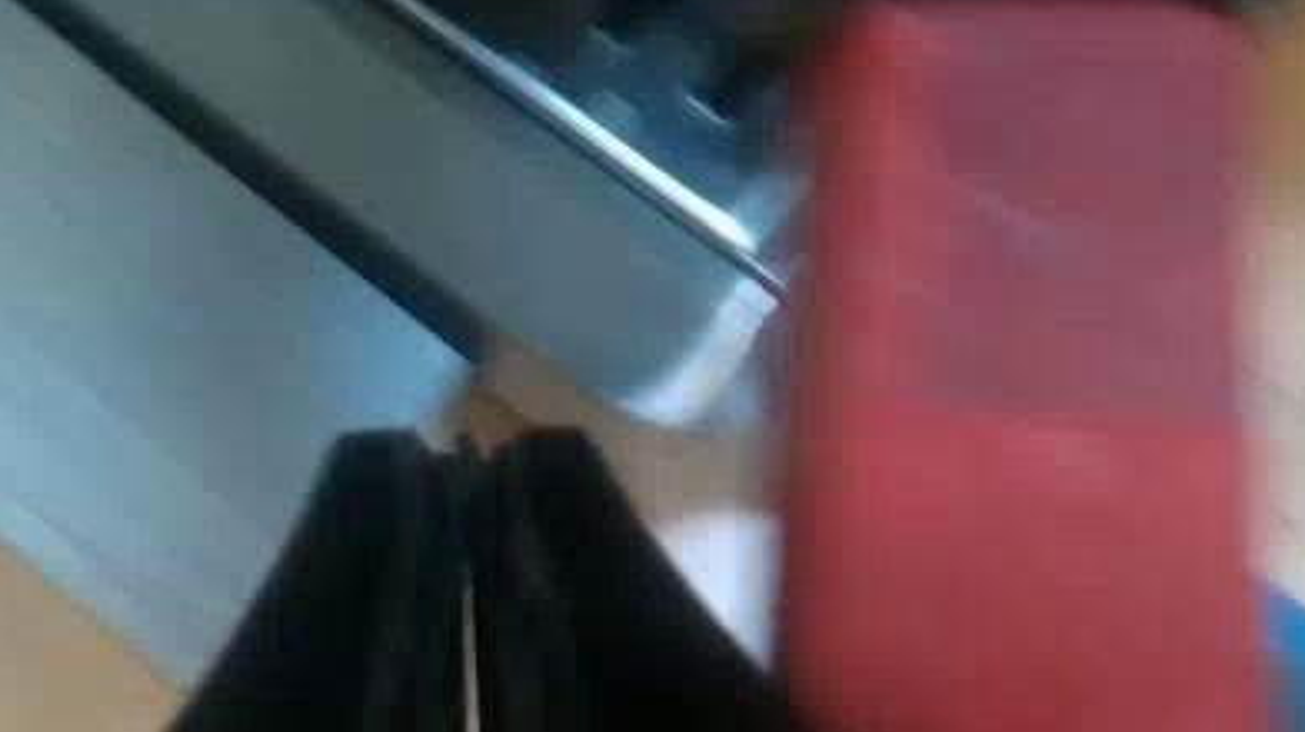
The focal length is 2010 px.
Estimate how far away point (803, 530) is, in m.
0.093
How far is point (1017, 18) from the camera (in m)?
0.096
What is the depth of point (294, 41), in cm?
24.9
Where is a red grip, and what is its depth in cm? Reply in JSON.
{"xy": [1013, 370], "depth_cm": 9.2}
